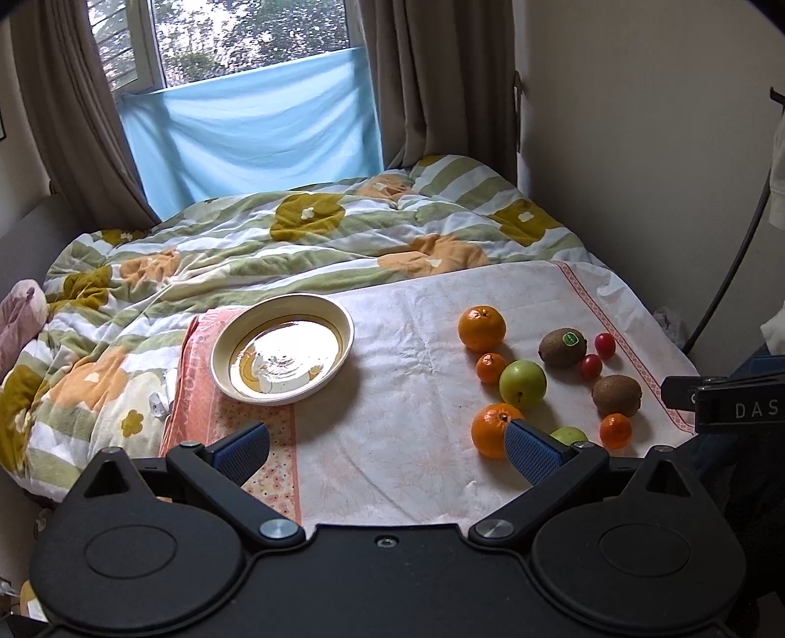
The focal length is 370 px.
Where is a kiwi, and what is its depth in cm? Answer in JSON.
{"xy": [562, 346], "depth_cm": 41.1}
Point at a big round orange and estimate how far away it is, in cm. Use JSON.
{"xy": [489, 424], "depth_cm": 33.9}
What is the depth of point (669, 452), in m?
0.077
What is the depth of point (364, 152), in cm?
153.6
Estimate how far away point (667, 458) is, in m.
0.074
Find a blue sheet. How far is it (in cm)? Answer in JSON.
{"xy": [295, 122], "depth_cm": 138.4}
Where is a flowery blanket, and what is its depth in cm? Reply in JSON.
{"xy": [123, 295], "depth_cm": 94.2}
